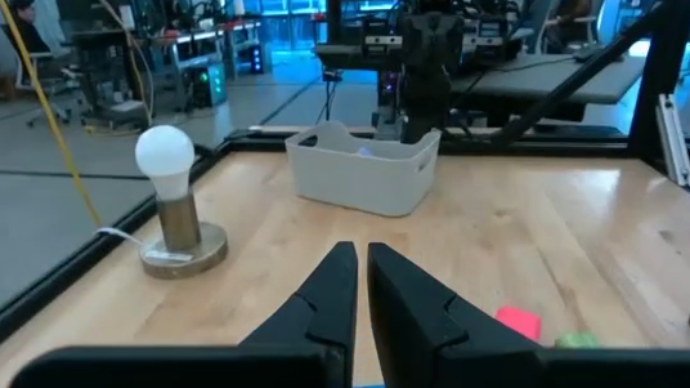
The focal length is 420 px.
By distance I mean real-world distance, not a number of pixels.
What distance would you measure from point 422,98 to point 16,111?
5.969 meters

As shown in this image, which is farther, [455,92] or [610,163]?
[455,92]

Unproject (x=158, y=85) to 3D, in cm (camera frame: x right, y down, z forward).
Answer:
(-212.5, -123.4, 459.6)

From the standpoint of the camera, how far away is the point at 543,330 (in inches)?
14.26

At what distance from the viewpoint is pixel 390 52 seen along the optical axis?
56.4 centimetres

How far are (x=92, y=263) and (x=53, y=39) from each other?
15.793ft

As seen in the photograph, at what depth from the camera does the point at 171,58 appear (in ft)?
14.820

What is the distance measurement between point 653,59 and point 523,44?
32.48 inches

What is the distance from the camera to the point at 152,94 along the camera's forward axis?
14.345ft

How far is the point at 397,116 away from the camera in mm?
908

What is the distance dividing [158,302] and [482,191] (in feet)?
1.493

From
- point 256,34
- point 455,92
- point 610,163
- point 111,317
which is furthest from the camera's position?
point 256,34

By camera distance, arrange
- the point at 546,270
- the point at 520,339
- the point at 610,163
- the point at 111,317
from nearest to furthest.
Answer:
1. the point at 520,339
2. the point at 111,317
3. the point at 546,270
4. the point at 610,163

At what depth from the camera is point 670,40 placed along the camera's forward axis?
0.647 meters

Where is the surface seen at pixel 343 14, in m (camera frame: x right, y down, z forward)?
(-0.007, -0.515, 1.185)

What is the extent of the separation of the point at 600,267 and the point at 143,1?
195.54 inches

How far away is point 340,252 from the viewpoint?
100mm

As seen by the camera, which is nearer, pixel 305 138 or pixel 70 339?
pixel 70 339

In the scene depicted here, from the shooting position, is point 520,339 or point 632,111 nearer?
point 520,339

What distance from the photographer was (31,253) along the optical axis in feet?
6.624

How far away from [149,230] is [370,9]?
899mm

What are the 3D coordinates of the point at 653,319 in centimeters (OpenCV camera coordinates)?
(26.4, 10.7, 37.3)

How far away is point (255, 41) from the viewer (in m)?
5.125
